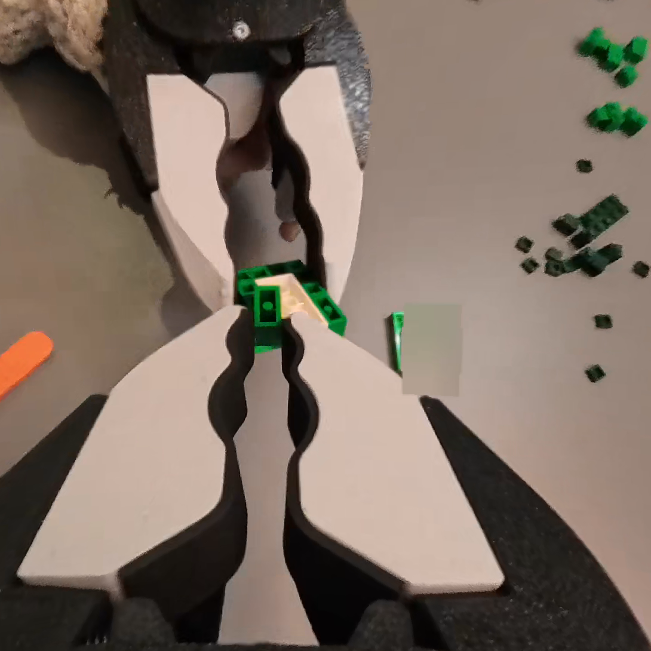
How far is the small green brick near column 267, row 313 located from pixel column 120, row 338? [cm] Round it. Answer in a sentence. The real-world distance between the small green brick near column 267, row 313 and pixel column 120, row 338 is approximately 13 cm.
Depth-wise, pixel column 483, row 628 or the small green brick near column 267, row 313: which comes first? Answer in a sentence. Of the small green brick near column 267, row 313 and pixel column 483, row 628, the one nearer the lens is pixel column 483, row 628.
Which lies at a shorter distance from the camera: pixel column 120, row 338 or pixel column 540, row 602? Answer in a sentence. Of pixel column 120, row 338 and pixel column 540, row 602, nearest the camera position is pixel column 540, row 602.
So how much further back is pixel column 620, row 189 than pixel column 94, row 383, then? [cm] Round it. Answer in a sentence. From the viewpoint, pixel column 620, row 189 is farther than pixel column 94, row 383 by approximately 12 cm.
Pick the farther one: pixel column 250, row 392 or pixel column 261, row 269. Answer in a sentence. Between pixel column 250, row 392 and pixel column 261, row 269, the one lying at greater depth is pixel column 250, row 392.
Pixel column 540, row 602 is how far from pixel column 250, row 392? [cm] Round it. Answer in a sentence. The straight-line distance between pixel column 250, row 392 and pixel column 540, row 602 is 19 cm.
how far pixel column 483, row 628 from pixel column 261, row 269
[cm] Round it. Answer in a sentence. Pixel column 483, row 628 and pixel column 261, row 269 sit about 16 cm from each other.
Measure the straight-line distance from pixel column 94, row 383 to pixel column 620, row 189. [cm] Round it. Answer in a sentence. Pixel column 620, row 189 lies at a distance from pixel column 94, row 383 of about 35 cm.
